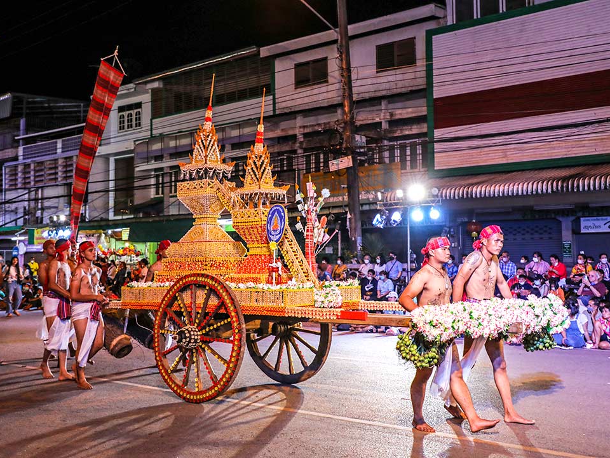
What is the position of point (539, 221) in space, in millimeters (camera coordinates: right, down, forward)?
(7840, -244, 21041)

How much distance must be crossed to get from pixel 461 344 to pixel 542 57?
11.7 meters

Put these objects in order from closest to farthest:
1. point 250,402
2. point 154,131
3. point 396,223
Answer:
point 250,402 < point 396,223 < point 154,131

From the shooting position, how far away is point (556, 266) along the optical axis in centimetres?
1598

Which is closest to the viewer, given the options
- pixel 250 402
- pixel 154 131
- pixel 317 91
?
pixel 250 402

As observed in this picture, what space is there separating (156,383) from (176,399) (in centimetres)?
112

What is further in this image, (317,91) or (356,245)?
(317,91)

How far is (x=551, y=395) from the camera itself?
7917 millimetres

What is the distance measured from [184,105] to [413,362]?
2713 centimetres

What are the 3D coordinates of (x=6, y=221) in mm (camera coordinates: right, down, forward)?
(-18569, -495, 38961)

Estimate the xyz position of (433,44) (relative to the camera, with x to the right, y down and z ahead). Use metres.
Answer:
(4.55, -6.51, 22.27)

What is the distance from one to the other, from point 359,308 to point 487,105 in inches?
596

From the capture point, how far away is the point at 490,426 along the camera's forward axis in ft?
20.0

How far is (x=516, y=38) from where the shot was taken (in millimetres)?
20660

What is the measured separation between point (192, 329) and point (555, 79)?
1656 cm

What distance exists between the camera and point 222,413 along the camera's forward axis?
7.01 metres

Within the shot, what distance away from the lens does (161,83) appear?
32.1m

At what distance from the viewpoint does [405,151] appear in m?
23.9

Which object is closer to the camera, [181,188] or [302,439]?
[302,439]

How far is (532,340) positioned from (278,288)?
9.06 feet

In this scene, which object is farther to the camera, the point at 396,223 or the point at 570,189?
the point at 396,223

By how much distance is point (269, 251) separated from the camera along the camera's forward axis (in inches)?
318

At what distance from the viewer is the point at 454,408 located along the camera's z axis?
6738 mm
